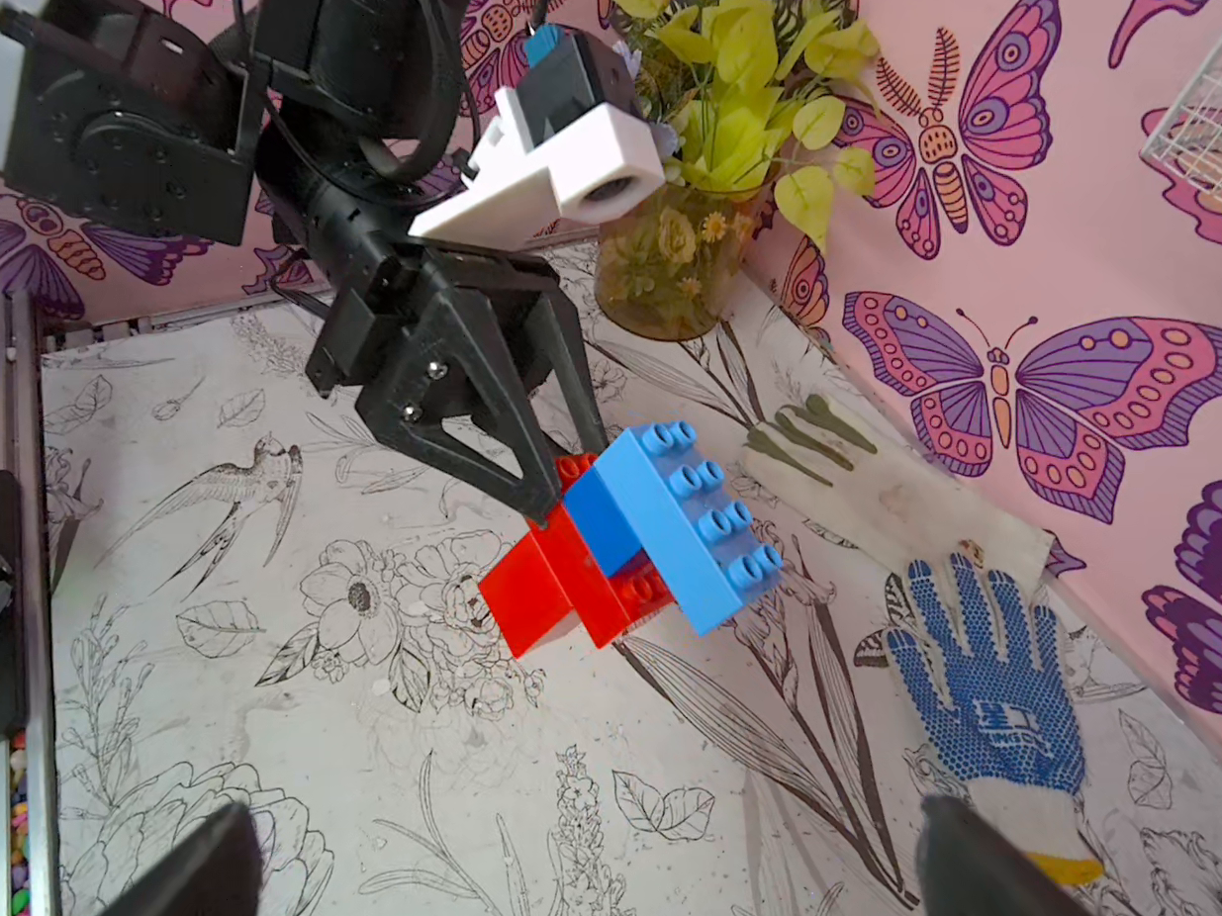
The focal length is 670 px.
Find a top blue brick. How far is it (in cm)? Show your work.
Position in the image: (652, 490)
Endpoints: (611, 445), (729, 617)
Span in the image = √((729 − 611)² + (617 − 445)²) = 209 px
Physical span ≈ 6.2 cm
Depth = focal length × physical span ÷ span in the image = 670 × 6.2 ÷ 209 = 19.9 cm
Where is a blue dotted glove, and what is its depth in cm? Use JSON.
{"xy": [1002, 729], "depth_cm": 47.7}
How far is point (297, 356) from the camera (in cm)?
61.6
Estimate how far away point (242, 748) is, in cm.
40.9
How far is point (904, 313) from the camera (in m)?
0.663
